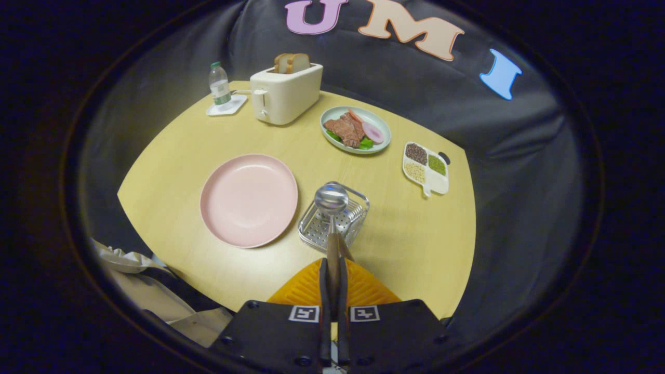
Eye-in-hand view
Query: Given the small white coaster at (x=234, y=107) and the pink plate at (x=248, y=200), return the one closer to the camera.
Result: pink plate
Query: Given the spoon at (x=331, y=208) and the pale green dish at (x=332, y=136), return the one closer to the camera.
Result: spoon
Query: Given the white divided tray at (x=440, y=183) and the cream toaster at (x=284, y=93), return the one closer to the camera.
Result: cream toaster
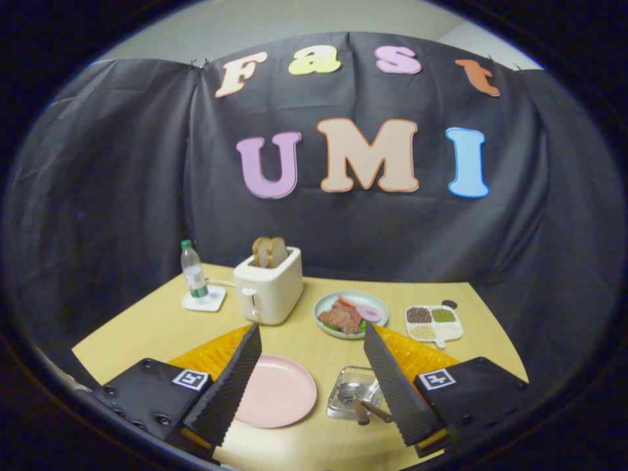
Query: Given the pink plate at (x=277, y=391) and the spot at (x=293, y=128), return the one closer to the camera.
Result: pink plate at (x=277, y=391)
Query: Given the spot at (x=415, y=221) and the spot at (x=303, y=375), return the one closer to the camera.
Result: spot at (x=303, y=375)
